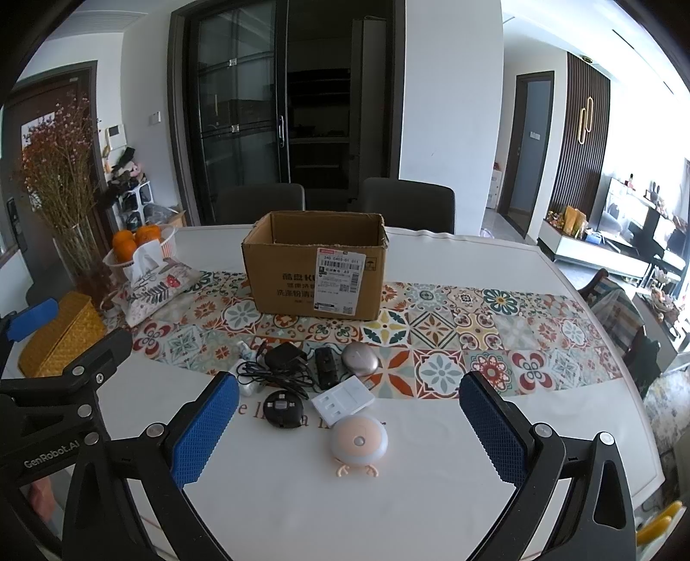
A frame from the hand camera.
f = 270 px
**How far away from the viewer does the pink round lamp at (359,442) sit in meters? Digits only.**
0.278

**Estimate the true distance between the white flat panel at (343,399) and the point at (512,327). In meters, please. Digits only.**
0.373

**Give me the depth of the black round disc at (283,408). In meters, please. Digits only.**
0.317

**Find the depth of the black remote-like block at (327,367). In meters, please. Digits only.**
0.377

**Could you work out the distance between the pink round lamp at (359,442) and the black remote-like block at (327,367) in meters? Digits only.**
0.128

